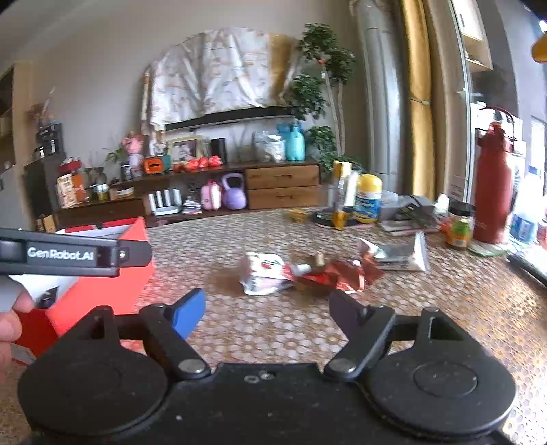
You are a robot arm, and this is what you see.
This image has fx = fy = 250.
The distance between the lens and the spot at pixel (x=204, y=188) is one hundred seventy-four centimetres.
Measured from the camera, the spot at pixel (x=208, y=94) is one hundred sixty-one centimetres away.
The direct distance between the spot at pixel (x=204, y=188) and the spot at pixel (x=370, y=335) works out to one hundred seventy-seven centimetres.
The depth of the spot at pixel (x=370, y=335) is seven centimetres.
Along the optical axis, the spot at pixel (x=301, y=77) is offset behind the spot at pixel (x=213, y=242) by ninety-four centimetres.
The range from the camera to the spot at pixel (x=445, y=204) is fifty-five centimetres.
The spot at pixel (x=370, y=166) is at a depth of one hundred sixty-three centimetres.
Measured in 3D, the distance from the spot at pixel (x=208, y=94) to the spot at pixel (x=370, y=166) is one hundred twenty-six centimetres.
